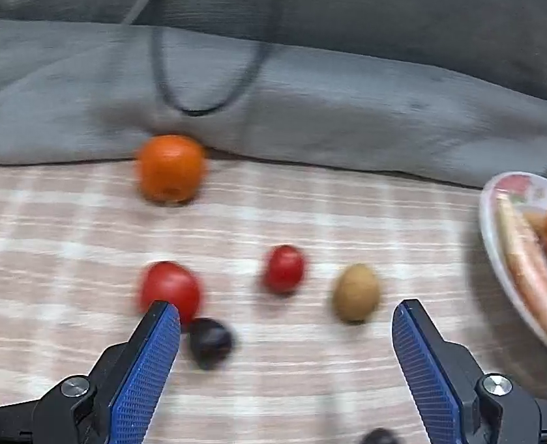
Find the distance between the brown fruit near (356, 293) and the mandarin near (171, 168).
A) 0.06 m B) 0.01 m C) 0.12 m D) 0.03 m
C)
Can you tell if pixel (27, 419) is closer to the camera than the brown fruit near (356, 293)?
A) Yes B) No
A)
Distance, the rolled grey blanket near (272, 115) to pixel (18, 424)?
A) 0.22 m B) 0.11 m
A)
How far does the rolled grey blanket near (272, 115) lie from the point of view of this shot?
A) 0.04 m B) 0.13 m C) 0.07 m D) 0.25 m
D)
